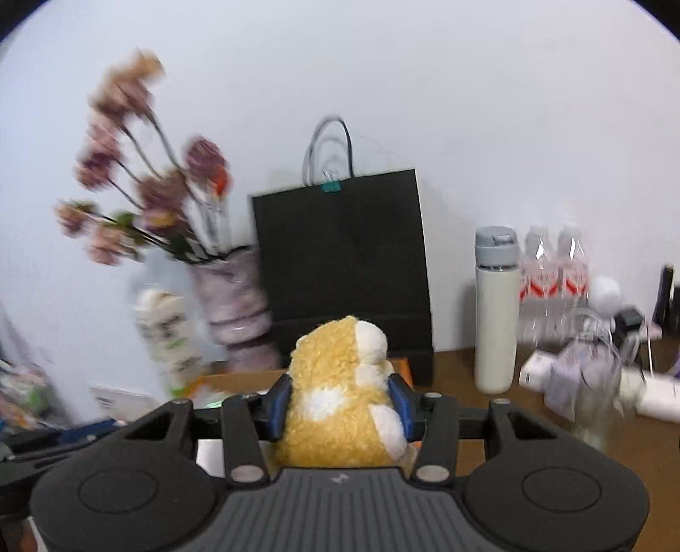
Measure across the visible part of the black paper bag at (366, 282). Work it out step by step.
Actual span: about 24.0 cm
Endpoints: (267, 296), (427, 274)
Span in pixels = sqrt((427 - 267)^2 + (296 - 274)^2) = 162 px
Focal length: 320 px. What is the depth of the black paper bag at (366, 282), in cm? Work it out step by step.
Depth = focal length * actual span / span in pixels = 320 * 24.0 / 162 = 47.4 cm
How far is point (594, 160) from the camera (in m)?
0.376
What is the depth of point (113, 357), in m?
0.816
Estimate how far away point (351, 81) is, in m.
0.418
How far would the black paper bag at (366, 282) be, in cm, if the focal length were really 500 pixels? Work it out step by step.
Depth = focal length * actual span / span in pixels = 500 * 24.0 / 162 = 74.1 cm
